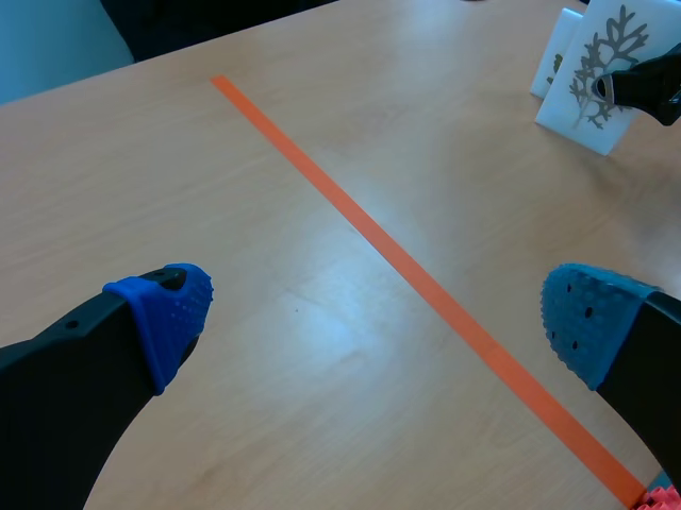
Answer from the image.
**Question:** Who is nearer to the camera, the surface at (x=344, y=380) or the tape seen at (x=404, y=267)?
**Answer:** The surface at (x=344, y=380).

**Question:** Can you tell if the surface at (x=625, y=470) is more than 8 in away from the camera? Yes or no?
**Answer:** Yes.

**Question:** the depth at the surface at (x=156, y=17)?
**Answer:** 0.773 m.

